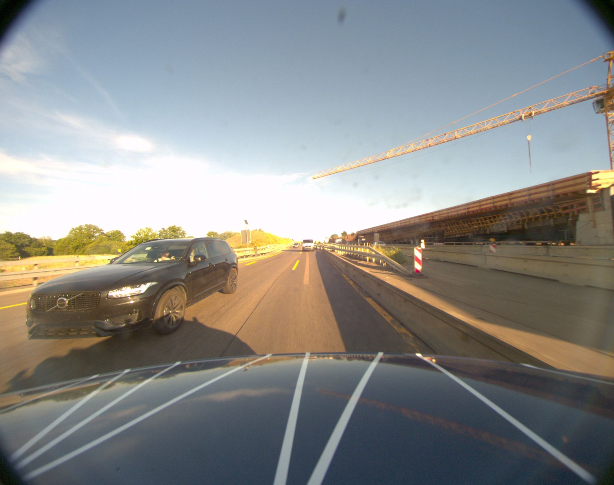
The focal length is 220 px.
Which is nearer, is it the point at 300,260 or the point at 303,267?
the point at 303,267

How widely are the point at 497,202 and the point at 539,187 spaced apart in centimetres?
414

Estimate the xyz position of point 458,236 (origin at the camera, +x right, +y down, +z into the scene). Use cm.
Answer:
(2279, -129, 3262)

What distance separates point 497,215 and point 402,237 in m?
24.6

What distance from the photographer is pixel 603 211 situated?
15618mm

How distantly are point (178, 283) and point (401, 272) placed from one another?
9192 mm

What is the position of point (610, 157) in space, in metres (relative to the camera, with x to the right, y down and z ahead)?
(48.01, -13.89, 34.25)

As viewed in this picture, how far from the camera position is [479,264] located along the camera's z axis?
11.1 meters

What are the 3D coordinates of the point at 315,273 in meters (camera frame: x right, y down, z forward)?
(0.38, 1.54, 11.63)

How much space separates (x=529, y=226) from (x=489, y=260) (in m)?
18.3

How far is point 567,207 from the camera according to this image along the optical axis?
19.8 metres

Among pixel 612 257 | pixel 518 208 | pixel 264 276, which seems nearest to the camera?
pixel 264 276

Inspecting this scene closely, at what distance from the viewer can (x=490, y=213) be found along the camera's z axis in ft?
84.2

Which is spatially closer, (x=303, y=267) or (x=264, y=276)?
(x=264, y=276)

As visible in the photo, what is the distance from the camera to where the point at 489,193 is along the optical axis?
35.0ft

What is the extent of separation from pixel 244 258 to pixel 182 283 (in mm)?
20253

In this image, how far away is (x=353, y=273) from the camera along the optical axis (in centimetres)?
814

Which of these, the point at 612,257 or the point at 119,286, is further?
the point at 612,257

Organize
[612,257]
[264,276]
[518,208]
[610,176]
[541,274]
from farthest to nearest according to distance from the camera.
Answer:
[518,208] > [610,176] > [612,257] > [264,276] > [541,274]

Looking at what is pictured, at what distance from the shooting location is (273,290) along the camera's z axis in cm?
773

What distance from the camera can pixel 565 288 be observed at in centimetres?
675

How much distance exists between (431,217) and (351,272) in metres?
32.1

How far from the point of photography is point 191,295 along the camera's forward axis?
14.7ft
